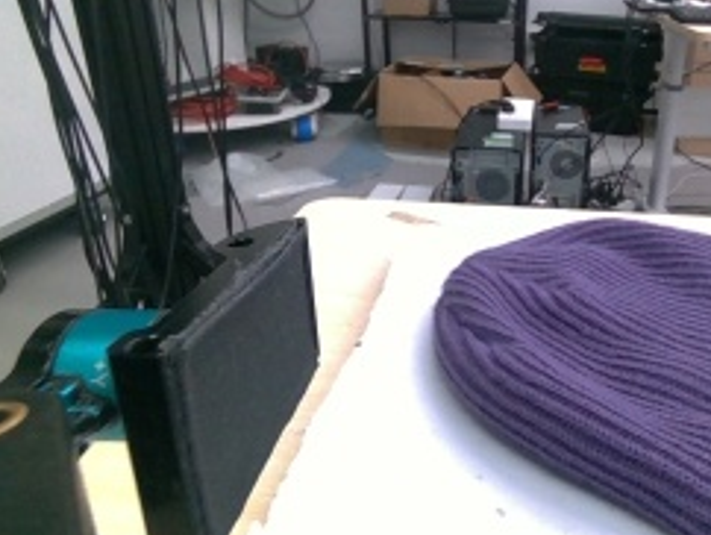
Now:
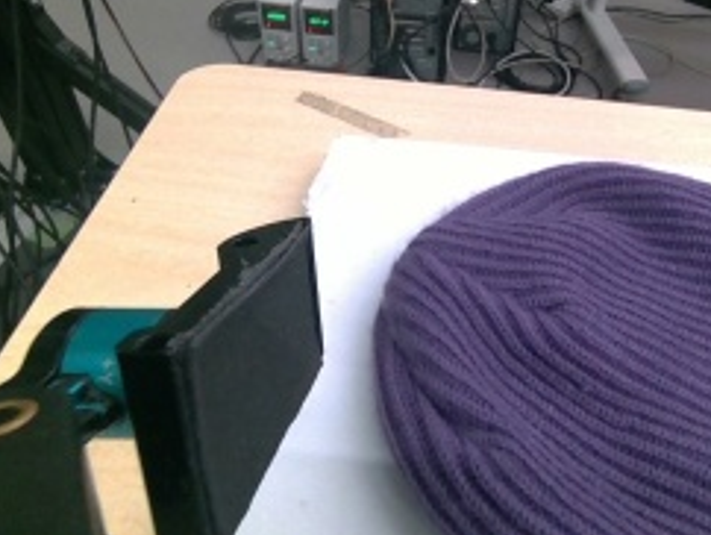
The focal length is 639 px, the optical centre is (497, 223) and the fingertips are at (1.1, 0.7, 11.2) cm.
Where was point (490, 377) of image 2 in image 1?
[512, 321]
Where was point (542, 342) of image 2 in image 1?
[553, 304]
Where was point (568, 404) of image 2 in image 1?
[570, 341]
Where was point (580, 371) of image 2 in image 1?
[580, 322]
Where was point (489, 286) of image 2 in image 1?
[516, 276]
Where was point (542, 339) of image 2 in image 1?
[553, 302]
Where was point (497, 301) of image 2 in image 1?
[522, 283]
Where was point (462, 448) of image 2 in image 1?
[490, 348]
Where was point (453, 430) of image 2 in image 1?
[484, 342]
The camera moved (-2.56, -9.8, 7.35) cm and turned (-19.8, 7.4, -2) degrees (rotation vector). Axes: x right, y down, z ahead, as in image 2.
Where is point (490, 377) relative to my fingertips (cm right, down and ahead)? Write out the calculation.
Match in image 1: (512, 321)
Lens distortion: small
Without the rotation = (512, 321) rotated by (19.8, -7.4, 2) degrees = (429, 97)
Parallax in y = 97 - 377 = -280 px
Pixels from centre = 97 - 223 = -126 px
Depth = (focal length * move down - pixels from centre * move ahead) / parallax = (639 * (-9.8) - (-126) * 7.35) / (-280) = (-6262.2 - (-926.1)) / (-280) = -5336.1 / (-280) = 19.1 cm
Right of the camera = (x - centre x) * depth / focal length = (490 - 497) * 19.1 / 639 = -0.2 cm
Down from the camera = (y - centre y) * depth / focal length = (377 - 223) * 19.1 / 639 = 4.6 cm
From the fingertips = (right, down, depth) - fingertips = (-0.2, 4.6, 19.1) - (1.1, 0.7, 11.2) = (-1.3, 3.9, 7.9) cm
Between the fingers? no
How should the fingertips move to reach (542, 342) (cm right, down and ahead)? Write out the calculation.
Match in image 1: (553, 304)
Lens distortion: small
Without the rotation = (553, 304) rotated by (19.8, -7.4, 2) degrees = (471, 81)
Parallax in y = 81 - 342 = -261 px
Pixels from centre = 81 - 223 = -142 px
Depth = (focal length * move down - pixels from centre * move ahead) / parallax = (639 * (-9.8) - (-142) * 7.35) / (-261) = (-6262.2 - (-1043.7)) / (-261) = -5218.5 / (-261) = 20.0 cm
Right of the camera = (x - centre x) * depth / focal length = (542 - 497) * 20.0 / 639 = 1.4 cm
Down from the camera = (y - centre y) * depth / focal length = (342 - 223) * 20.0 / 639 = 3.7 cm
From the fingertips = (right, down, depth) - fingertips = (1.4, 3.7, 20.0) - (1.1, 0.7, 11.2) = (0.3, 3.0, 8.8) cm
Between the fingers? no
